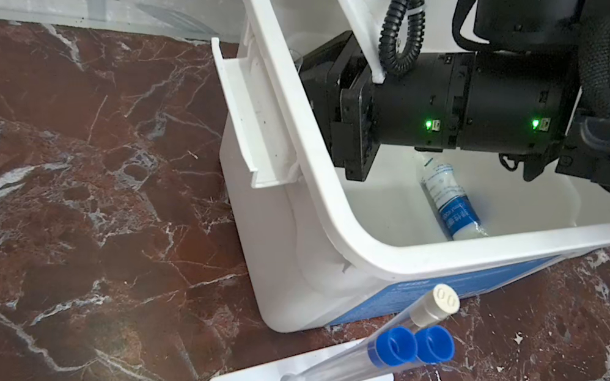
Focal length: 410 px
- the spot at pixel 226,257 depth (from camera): 355 mm
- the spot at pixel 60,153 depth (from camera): 343 mm
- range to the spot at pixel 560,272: 542 mm
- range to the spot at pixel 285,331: 328 mm
